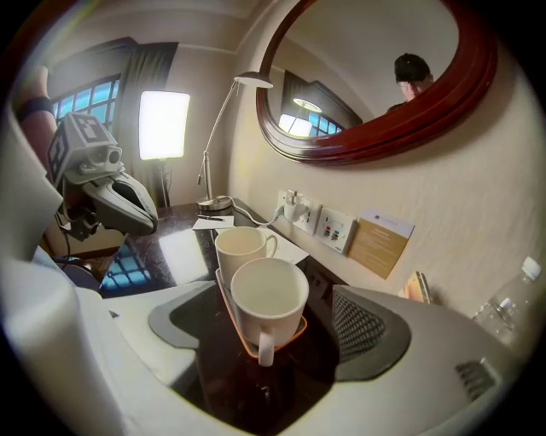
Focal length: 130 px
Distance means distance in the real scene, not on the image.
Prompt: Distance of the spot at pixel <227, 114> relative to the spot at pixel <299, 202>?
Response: 109.2 cm

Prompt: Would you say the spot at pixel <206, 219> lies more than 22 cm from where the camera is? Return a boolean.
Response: True

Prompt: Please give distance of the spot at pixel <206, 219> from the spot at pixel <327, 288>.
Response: 49.1 cm

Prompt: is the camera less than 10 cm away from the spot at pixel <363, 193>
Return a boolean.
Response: False

